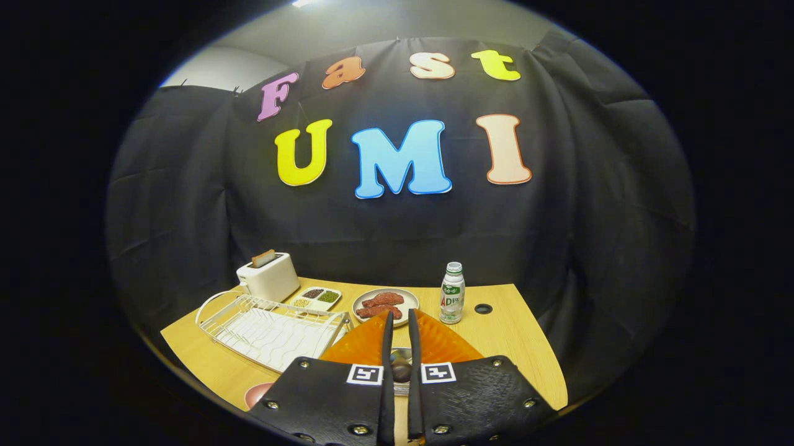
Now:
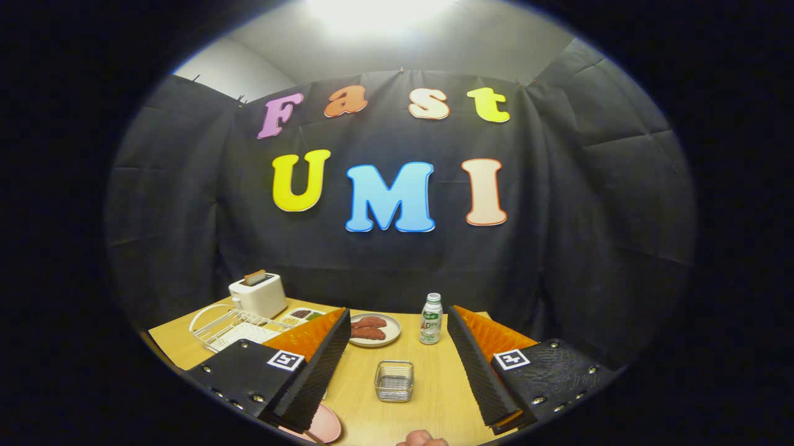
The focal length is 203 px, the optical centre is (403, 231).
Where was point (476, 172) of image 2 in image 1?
[492, 128]
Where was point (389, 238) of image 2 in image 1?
[403, 203]
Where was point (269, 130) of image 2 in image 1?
[268, 111]
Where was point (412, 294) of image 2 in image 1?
[432, 264]
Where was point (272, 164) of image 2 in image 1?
[274, 142]
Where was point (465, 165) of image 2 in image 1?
[479, 121]
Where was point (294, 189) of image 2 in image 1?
[299, 163]
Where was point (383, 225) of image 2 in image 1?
[395, 189]
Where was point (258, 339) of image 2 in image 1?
[266, 322]
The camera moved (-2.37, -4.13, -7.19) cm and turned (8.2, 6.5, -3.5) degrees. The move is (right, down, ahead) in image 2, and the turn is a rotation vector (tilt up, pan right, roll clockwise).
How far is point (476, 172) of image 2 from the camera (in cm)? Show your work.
In image 1: (492, 128)
Lens distortion: too large to triangulate
Depth ≈ 73.0 cm
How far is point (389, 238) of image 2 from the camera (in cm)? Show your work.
In image 1: (403, 203)
Lens distortion: small
Without the rotation = (403, 203) rotated by (-8.2, -6.5, 3.5) degrees = (381, 232)
Disparity in x = 381 - 389 = -8 px, too small to triangulate
Depth ≈ 77.9 cm
